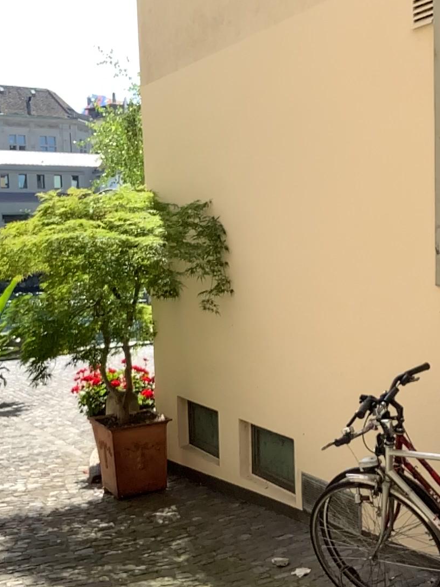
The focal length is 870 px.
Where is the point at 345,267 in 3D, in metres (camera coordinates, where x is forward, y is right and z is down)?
(4.73, 0.69, -0.14)

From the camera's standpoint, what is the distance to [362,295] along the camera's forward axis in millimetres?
4617

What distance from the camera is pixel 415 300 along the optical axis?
168 inches

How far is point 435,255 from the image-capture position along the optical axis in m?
4.03

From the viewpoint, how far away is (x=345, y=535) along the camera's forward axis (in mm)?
4539

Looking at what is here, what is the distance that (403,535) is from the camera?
14.5ft

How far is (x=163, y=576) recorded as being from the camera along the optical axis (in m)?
4.50

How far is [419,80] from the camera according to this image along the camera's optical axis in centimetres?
423

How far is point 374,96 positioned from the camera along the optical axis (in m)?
4.46

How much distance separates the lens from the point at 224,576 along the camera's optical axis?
14.6 ft
